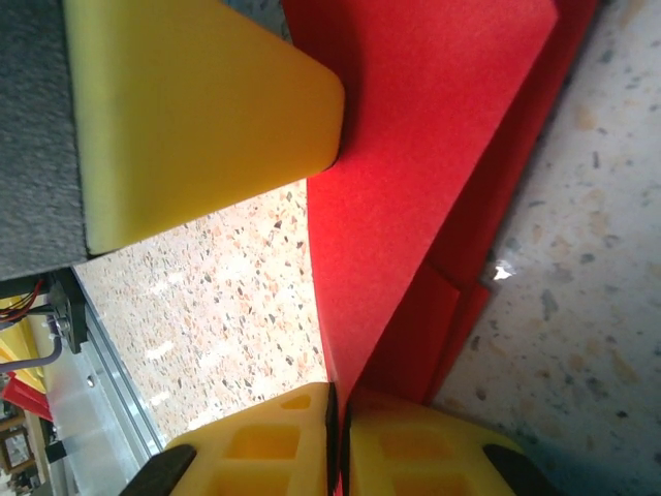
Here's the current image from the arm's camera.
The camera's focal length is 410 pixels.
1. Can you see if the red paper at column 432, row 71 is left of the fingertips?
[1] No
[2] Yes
1
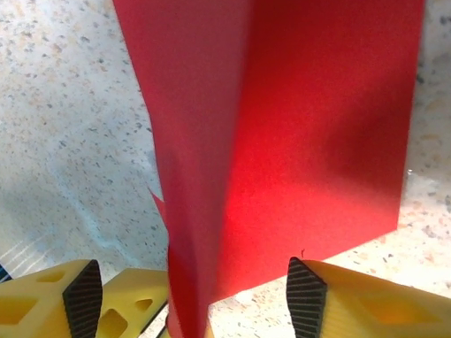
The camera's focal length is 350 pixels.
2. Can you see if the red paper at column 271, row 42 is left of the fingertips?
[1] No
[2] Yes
1
